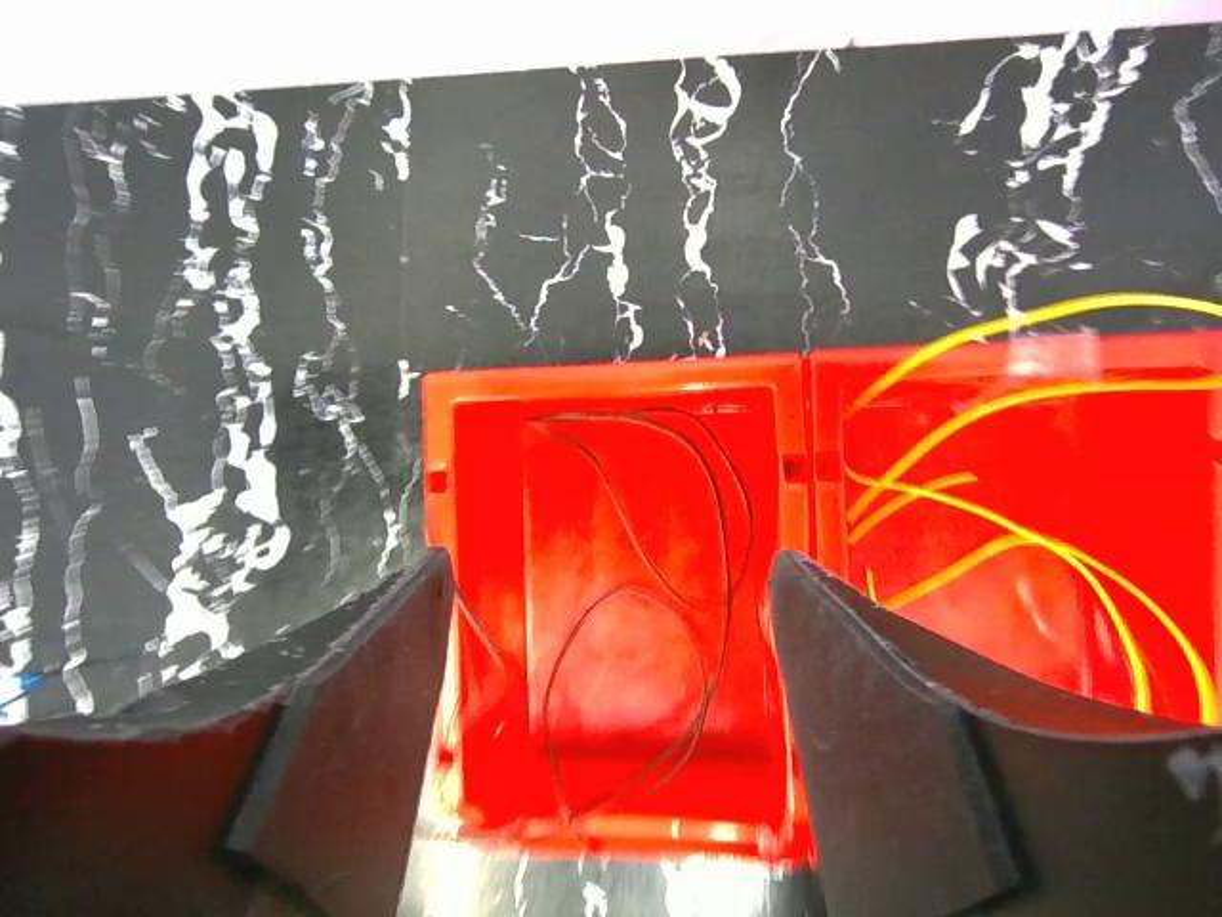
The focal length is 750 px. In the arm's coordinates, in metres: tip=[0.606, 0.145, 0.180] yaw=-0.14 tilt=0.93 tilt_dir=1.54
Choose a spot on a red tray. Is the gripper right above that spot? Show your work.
Red tray: pixel (587, 486)
Where the gripper would land: (669, 535)
Gap right in the image ≈ -0.034 m
Gap up in the image ≈ 0.020 m
Image right, in the arm's axes = (cos(yaw), sin(yaw)) = (cos(-0.14), sin(-0.14)) = (0.990, -0.140)
Image up, in the arm's axes = (-sin(yaw), cos(yaw)) = (0.140, 0.990)
Move = gap right × image right + gap up × image up = -0.034 × (0.990, -0.140) + 0.020 × (0.140, 0.990) = (-0.031, 0.025) m
Target = tip + move = (0.606, 0.145) + (-0.031, 0.025) = (0.575, 0.170) m
Length of the move = √((-0.031)² + 0.025²) = 0.040 m
Lined up (within 0.02 m)? 0.040 ≥ 0.02, so no
